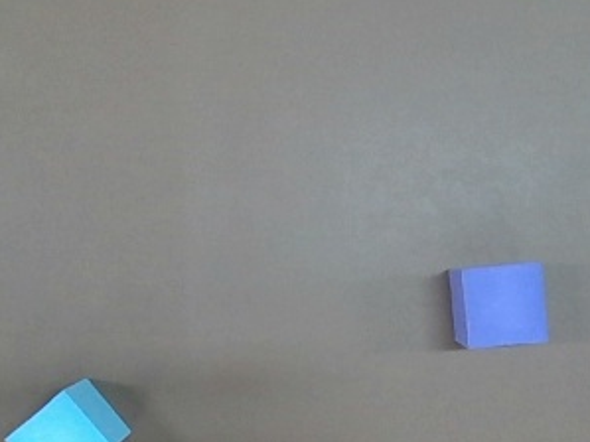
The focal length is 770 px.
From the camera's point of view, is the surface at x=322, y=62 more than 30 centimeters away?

yes

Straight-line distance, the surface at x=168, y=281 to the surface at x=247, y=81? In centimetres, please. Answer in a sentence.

A straight line from the surface at x=168, y=281 to the surface at x=247, y=81 would be 17.4 centimeters long.

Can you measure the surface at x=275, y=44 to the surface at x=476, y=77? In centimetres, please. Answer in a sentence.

Measured point to point, the surface at x=275, y=44 and the surface at x=476, y=77 are 16.4 centimeters apart.

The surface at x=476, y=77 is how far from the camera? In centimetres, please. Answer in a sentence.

Measured from the camera, the surface at x=476, y=77 is 62.5 centimeters away.

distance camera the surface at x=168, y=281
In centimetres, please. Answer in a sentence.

The photo places the surface at x=168, y=281 at a depth of 62.6 centimeters.

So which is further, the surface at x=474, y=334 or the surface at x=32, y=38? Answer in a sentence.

For the surface at x=474, y=334 versus the surface at x=32, y=38, the deeper object is the surface at x=32, y=38.

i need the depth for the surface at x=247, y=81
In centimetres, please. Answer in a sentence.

Along the camera's viewing axis, the surface at x=247, y=81 is 63.2 centimeters out.

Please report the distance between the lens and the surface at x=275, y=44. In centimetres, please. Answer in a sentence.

The camera is separated from the surface at x=275, y=44 by 63.3 centimeters.

